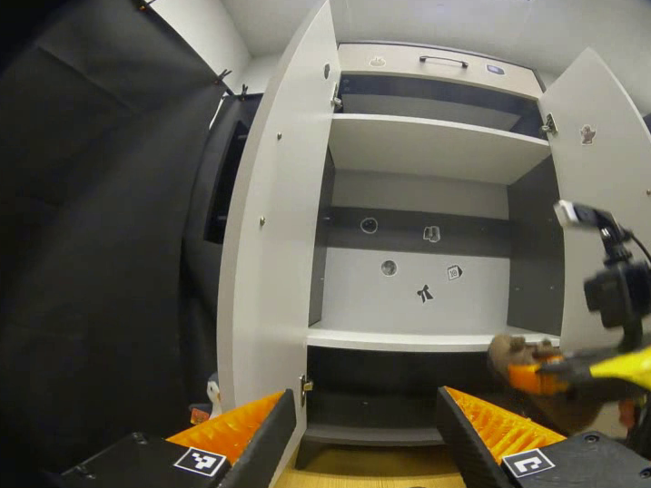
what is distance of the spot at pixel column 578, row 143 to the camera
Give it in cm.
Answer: It's about 32.9 centimetres away.
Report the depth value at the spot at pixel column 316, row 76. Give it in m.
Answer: 0.382 metres, roughly.
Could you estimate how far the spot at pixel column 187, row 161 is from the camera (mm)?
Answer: Depth: 936 millimetres.
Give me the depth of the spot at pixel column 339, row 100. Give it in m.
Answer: Looks like 0.541 metres.
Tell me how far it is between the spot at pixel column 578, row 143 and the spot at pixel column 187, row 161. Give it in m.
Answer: Close to 1.116 metres.
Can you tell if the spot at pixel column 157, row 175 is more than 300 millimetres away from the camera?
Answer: Yes
